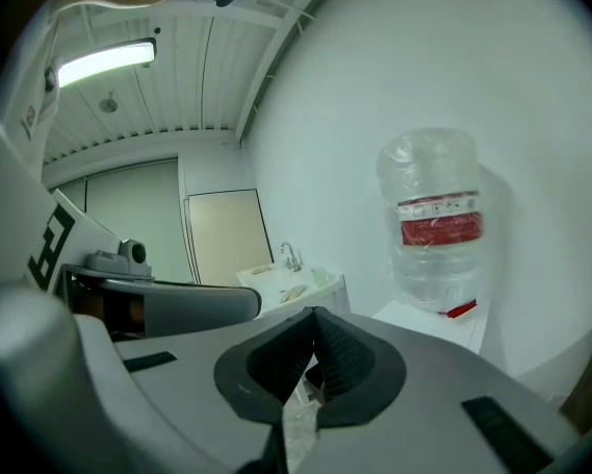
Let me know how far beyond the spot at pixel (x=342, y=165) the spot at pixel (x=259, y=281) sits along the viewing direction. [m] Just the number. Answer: 0.61
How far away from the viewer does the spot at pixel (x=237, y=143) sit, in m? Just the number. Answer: 2.28
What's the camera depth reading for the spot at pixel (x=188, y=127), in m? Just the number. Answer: 1.82
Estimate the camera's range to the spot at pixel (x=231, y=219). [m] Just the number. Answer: 1.86
